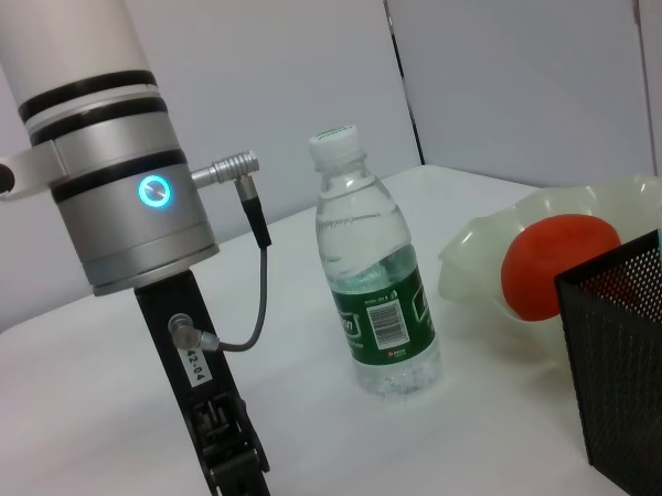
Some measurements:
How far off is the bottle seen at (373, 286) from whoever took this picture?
0.408 m

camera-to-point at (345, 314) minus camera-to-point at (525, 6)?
-0.228 m

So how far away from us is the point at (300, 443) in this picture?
0.428 m

